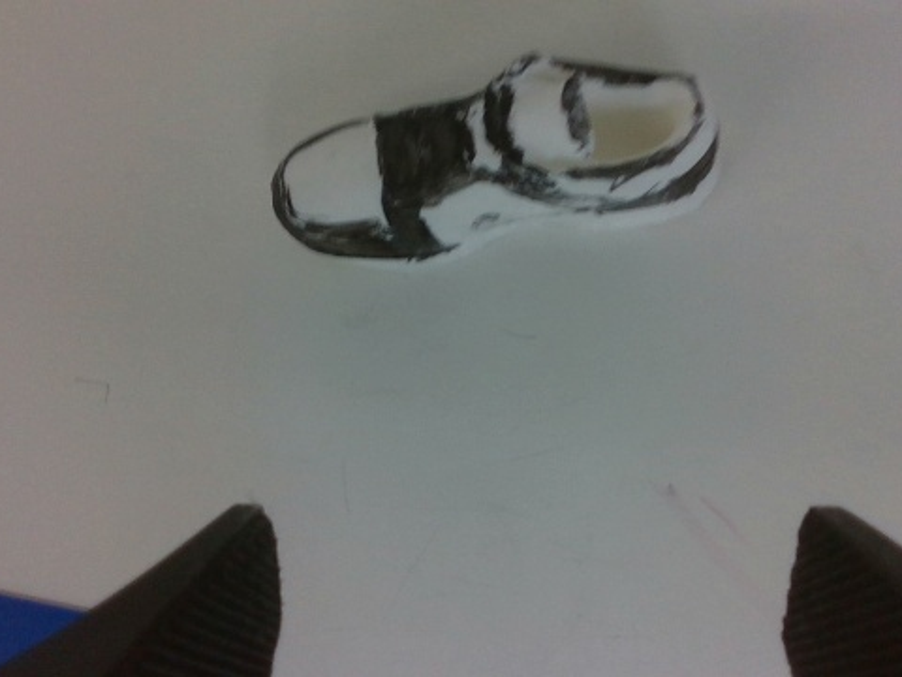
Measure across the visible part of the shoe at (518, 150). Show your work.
True size: about 16.0 cm
Edge pixels: (274, 191), (715, 117)
Apparent size = sqrt((715 - 274)^2 + (191 - 117)^2) = 447 px
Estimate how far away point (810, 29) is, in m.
0.34
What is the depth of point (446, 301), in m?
0.34
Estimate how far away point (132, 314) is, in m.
0.35
